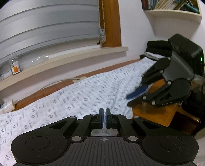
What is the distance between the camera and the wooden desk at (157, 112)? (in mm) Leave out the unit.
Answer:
201
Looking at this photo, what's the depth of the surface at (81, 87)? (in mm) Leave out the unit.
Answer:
316
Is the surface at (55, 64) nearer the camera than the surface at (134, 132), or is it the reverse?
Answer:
surface at (134, 132)
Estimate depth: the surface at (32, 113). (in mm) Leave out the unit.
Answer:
196
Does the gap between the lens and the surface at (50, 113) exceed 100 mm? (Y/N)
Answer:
Y.
